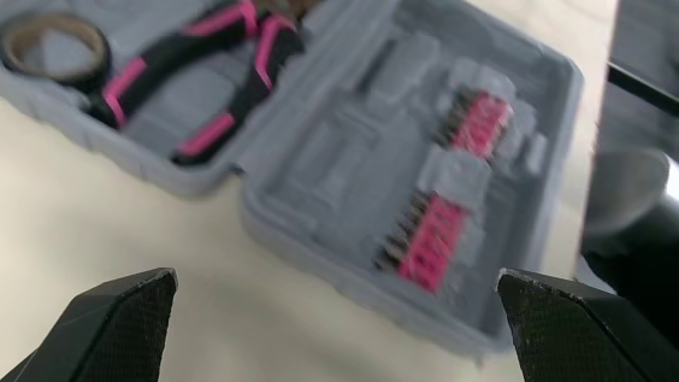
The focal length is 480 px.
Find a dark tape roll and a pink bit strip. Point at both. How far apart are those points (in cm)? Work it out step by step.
Dark tape roll: pixel (24, 34), depth ≈ 19.8 cm
Pink bit strip: pixel (217, 128), depth ≈ 19.0 cm
Gap across the image ≈ 9.2 cm
Depth gap = 19.8 - 19.0 = 0.8 cm
Straight-line distance = √(gap across the image² + depth gap²) = √(9.2² + 0.8²) = 9.2 cm
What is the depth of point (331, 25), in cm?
24.4
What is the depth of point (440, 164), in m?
0.212
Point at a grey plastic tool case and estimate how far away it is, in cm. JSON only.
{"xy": [332, 154], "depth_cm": 20.6}
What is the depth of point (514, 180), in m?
0.228
